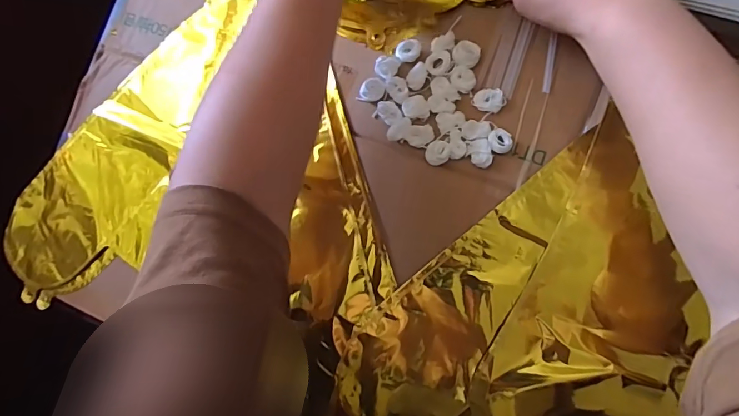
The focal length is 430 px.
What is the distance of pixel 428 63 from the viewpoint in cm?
37.5

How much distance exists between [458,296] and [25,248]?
0.442m

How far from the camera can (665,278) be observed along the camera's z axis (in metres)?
0.343

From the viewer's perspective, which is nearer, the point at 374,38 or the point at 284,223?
the point at 284,223

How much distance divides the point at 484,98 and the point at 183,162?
0.808 ft

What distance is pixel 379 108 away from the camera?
0.384 meters

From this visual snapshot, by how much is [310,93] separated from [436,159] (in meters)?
0.130

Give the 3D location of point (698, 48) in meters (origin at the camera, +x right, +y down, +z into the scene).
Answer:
(0.191, -0.092, 0.251)

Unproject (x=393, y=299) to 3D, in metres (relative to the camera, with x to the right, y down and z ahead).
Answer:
(0.020, 0.079, 0.373)

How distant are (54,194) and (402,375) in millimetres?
391

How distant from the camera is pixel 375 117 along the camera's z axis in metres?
0.389

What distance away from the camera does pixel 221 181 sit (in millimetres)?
253

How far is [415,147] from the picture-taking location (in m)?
0.377

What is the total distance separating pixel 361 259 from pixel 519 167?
157mm

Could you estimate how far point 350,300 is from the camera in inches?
14.85

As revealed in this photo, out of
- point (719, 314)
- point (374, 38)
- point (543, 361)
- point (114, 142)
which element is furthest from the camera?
point (114, 142)

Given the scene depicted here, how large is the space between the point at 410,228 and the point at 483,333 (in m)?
0.108

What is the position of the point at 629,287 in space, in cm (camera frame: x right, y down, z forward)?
(21.2, 6.5, 35.1)

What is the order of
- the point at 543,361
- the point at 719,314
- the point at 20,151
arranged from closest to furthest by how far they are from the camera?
1. the point at 719,314
2. the point at 543,361
3. the point at 20,151

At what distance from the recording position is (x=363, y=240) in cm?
38.4

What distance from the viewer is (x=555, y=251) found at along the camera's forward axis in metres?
0.356

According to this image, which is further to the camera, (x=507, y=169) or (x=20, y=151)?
(x=20, y=151)

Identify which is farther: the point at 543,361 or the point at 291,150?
the point at 543,361
